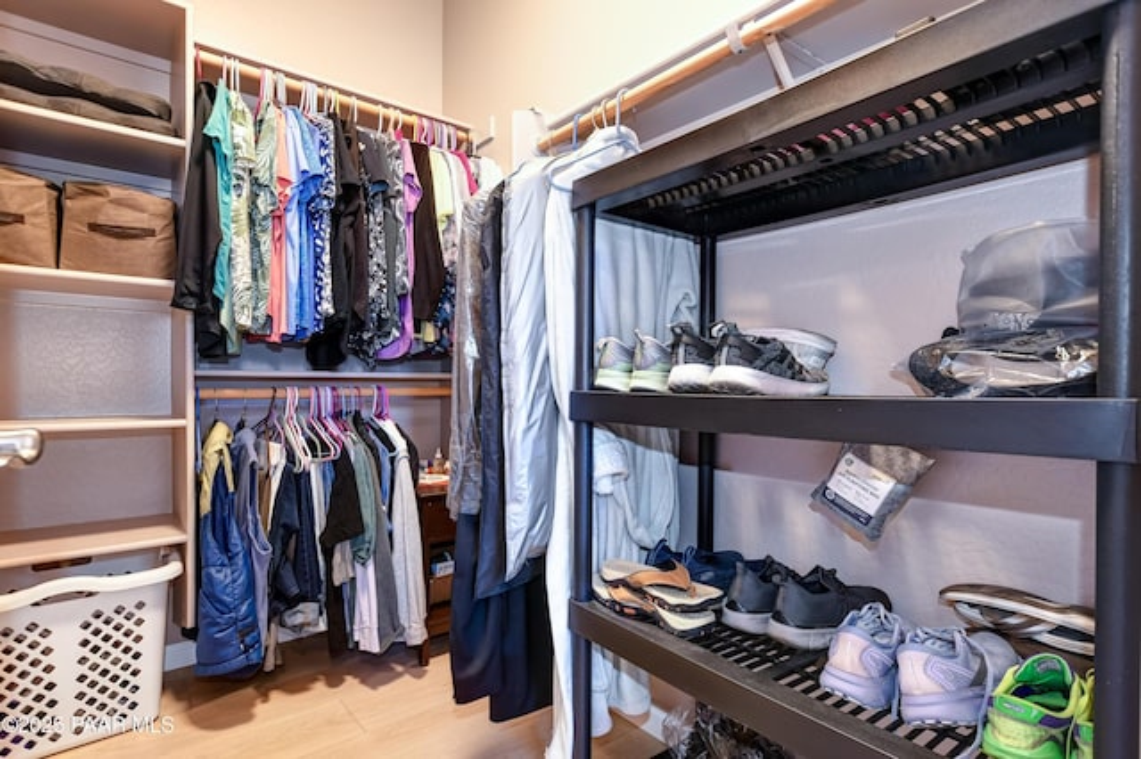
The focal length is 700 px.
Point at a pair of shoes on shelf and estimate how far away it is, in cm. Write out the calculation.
Pixel: (915, 667)
Endpoints: (829, 654), (997, 679)
Size in pixels = √((997 - 829)² + (679 - 654)²) = 170 px
Real size ≈ 23.9 cm
Depth = focal length · real size / size in pixels = 700 · 23.9 / 170 = 98.4 cm
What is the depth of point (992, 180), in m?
1.177
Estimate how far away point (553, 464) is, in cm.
141.1
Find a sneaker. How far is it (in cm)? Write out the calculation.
Pixel: (817, 608)
Endpoints: (769, 624), (878, 588)
Size in pixels = √((878 - 769)² + (624 - 588)²) = 115 px
Real size ≈ 18.9 cm
Depth = focal length · real size / size in pixels = 700 · 18.9 / 115 = 115.0 cm
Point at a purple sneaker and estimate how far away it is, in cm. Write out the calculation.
Pixel: (865, 656)
Endpoints: (854, 701), (879, 604)
Size in pixels = √((879 - 854)² + (701 - 604)²) = 100 px
Real size ≈ 14.4 cm
Depth = focal length · real size / size in pixels = 700 · 14.4 / 100 = 100.8 cm
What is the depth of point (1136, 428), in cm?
69.0
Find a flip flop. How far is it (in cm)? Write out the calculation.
Pixel: (1024, 615)
Endpoints: (940, 592), (1093, 635)
Size in pixels = √((1093 - 940)² + (635 - 592)²) = 159 px
Real size ≈ 22.8 cm
Depth = focal length · real size / size in pixels = 700 · 22.8 / 159 = 100.4 cm
